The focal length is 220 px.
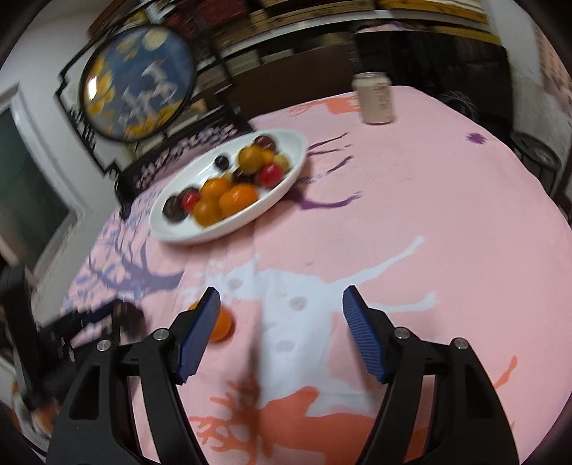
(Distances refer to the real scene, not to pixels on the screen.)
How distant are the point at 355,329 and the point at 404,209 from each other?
13.8cm

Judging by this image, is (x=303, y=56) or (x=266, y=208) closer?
(x=266, y=208)

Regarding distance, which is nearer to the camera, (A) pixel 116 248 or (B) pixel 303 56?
(A) pixel 116 248

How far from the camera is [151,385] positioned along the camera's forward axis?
4.8 cm

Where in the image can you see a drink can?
(375, 98)

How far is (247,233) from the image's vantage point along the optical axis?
23.8 centimetres

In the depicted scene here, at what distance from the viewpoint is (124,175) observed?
0.442 metres

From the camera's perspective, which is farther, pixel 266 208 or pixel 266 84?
pixel 266 84

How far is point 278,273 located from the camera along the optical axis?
0.190m

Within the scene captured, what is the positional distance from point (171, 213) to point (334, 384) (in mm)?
286

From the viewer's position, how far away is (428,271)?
0.139 m

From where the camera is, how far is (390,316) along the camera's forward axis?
0.131 metres

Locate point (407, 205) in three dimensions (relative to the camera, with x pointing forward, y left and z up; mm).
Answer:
(188, -120, 28)

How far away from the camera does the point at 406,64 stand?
1.555m

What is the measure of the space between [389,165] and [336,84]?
0.935m

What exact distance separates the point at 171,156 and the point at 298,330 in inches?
19.71

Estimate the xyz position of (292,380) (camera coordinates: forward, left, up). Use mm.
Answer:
(124, -6, -98)

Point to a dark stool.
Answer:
(536, 155)

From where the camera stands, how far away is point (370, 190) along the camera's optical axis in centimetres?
21.9
